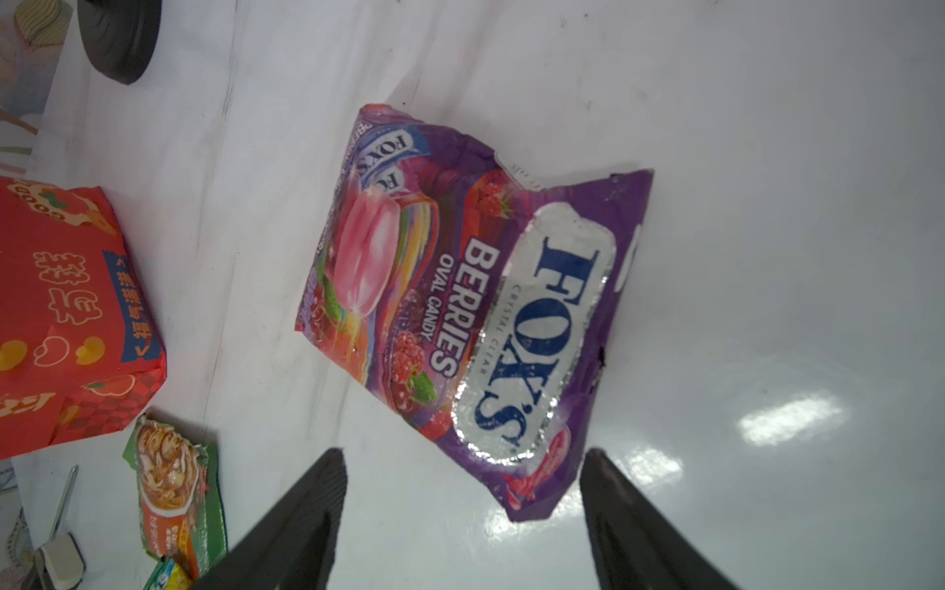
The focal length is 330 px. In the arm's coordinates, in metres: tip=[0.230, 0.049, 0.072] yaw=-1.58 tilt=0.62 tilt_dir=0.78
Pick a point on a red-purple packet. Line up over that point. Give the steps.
Red-purple packet: pixel (467, 277)
Where the gripper would land: (498, 418)
Gap right in the picture ≈ -0.007 m
Gap up in the picture ≈ 0.051 m
Picture right, in the arm's axes = (cos(yaw), sin(yaw)) = (cos(-1.58), sin(-1.58)) = (-0.009, -1.000)
Picture up, in the arm's axes = (-sin(yaw), cos(yaw)) = (1.000, -0.009)
Move = gap right * picture right + gap up * picture up = -0.007 * (-0.009, -1.000) + 0.051 * (1.000, -0.009) = (0.051, 0.007) m
New position = tip + move = (0.230, 0.049) + (0.051, 0.007) = (0.281, 0.056) m
Distance to move = sqrt(0.051^2 + 0.007^2) = 0.051 m
Already lined up (within 0.02 m)? 0.051 >= 0.02, so no
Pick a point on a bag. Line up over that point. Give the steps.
Bag: pixel (83, 365)
Where the gripper would land: (498, 418)
Gap right in the picture ≈ -0.324 m
Gap up in the picture ≈ -0.016 m (measured parallel to the ground, though from here the point appears above the landing spot)
Picture right, in the arm's axes = (cos(yaw), sin(yaw)) = (cos(-1.58), sin(-1.58)) = (-0.009, -1.000)
Picture up, in the arm's axes = (-sin(yaw), cos(yaw)) = (1.000, -0.009)
Move = gap right * picture right + gap up * picture up = -0.324 * (-0.009, -1.000) + (-0.016) * (1.000, -0.009) = (-0.013, 0.324) m
New position = tip + move = (0.230, 0.049) + (-0.013, 0.324) = (0.217, 0.373) m
Distance to move = sqrt((-0.013)^2 + 0.324^2) = 0.324 m
Already lined up (within 0.02 m)? 0.324 >= 0.02, so no
